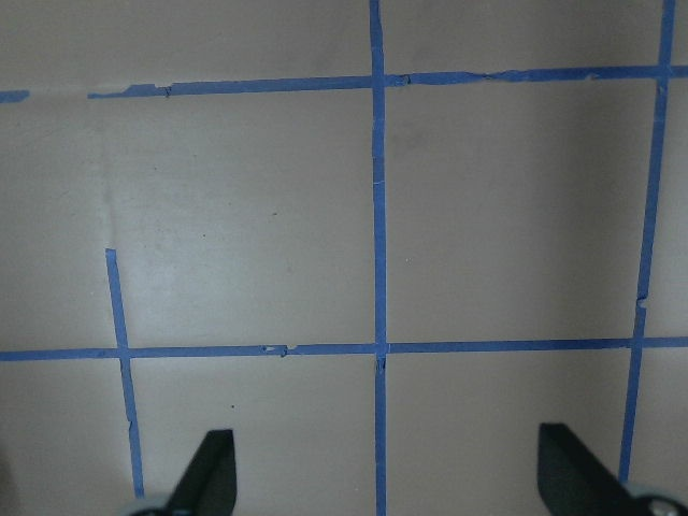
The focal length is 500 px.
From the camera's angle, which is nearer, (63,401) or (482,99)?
(482,99)

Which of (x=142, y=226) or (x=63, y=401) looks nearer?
(x=142, y=226)

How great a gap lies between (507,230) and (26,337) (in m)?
0.465

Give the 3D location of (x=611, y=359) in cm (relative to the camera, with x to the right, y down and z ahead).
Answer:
(24.9, 9.6, 47.0)

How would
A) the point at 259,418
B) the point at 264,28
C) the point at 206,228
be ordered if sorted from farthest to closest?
the point at 259,418 > the point at 206,228 > the point at 264,28

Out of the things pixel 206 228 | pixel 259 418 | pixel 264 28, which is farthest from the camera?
pixel 259 418

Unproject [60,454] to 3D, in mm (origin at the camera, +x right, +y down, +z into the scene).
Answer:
(-291, 200, 507)

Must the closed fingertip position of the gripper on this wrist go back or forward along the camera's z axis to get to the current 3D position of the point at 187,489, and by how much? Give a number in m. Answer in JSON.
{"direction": "back", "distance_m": 0.047}

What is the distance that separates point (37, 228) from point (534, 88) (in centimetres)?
45.9

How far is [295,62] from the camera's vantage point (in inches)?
16.59

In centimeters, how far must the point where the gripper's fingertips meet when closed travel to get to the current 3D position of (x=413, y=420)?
34.8

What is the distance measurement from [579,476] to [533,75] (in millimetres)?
377

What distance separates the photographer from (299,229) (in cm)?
45.2

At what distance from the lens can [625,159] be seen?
430 mm

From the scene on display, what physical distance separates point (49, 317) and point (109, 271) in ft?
0.254

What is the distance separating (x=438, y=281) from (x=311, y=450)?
0.212 metres

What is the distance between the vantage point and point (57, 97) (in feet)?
1.418

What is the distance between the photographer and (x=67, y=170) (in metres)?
0.446

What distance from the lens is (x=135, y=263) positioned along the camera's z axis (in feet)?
1.516

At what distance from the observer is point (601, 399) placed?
47.9 centimetres

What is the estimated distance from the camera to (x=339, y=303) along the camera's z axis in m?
0.465

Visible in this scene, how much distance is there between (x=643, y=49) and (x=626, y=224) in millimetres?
146

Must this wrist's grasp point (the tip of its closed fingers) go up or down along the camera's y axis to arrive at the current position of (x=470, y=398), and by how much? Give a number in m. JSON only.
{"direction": "down", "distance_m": 0.078}

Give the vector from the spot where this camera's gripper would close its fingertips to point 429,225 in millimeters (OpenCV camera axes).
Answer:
(63, -87, 287)

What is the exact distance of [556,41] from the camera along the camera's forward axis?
0.412 metres

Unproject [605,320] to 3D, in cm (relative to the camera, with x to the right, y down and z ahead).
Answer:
(24.0, 5.8, 46.2)
